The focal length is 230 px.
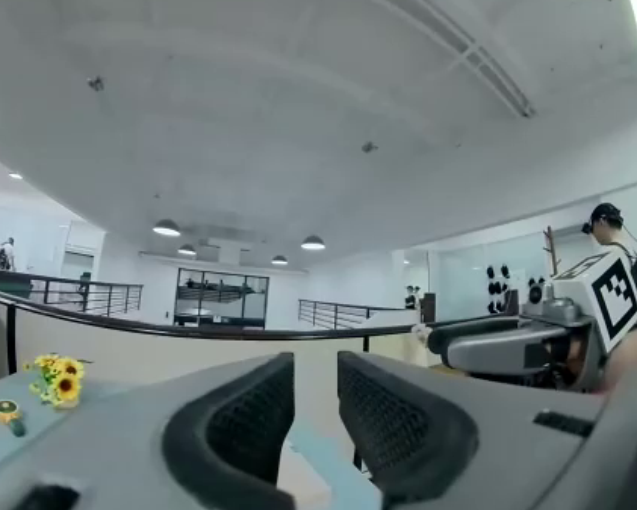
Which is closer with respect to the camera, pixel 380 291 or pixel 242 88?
pixel 242 88

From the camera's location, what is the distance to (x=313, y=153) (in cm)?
376.2

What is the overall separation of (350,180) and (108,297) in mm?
6586

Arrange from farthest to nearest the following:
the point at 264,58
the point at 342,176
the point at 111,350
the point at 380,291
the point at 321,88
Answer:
the point at 380,291
the point at 342,176
the point at 321,88
the point at 264,58
the point at 111,350

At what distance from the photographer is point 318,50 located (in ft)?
6.20

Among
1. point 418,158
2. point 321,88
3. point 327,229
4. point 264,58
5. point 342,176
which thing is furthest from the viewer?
point 327,229

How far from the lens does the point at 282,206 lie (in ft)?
18.79

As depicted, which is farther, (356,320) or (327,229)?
(327,229)

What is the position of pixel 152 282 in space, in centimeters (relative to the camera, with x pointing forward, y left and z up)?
(685.8, 579.9, -103.2)

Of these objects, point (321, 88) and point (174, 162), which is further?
point (174, 162)

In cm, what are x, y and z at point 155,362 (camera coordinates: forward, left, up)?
(80.5, 69.5, -47.4)

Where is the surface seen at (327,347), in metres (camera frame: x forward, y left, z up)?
(1.156, -0.049, -0.487)

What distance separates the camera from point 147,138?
3.03 meters

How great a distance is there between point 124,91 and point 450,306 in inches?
287.84

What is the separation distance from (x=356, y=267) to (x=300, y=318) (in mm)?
3249

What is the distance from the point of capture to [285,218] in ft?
21.05

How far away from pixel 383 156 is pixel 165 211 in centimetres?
580.3

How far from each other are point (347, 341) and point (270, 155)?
3.59 m

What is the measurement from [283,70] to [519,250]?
5035 mm

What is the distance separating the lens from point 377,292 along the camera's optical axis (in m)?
5.28

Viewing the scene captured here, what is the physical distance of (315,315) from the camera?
24.449 ft

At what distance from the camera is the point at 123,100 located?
216.0cm

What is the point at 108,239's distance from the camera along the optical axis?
449.7cm
